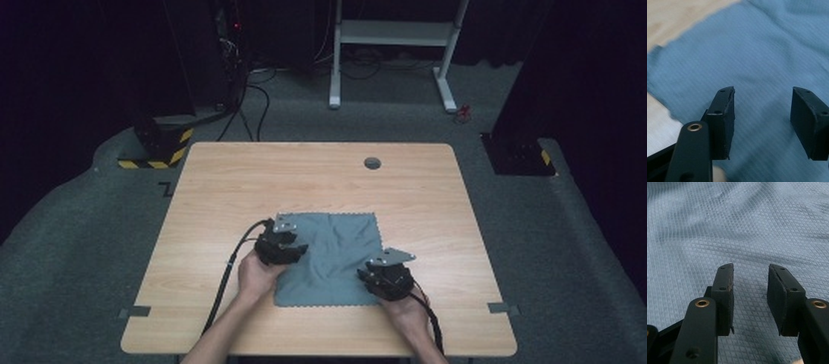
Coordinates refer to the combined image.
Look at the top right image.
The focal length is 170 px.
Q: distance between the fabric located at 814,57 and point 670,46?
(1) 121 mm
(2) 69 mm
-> 1
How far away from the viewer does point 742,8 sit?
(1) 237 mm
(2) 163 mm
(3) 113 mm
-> 2
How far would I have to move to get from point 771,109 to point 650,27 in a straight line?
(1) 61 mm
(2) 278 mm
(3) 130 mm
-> 3
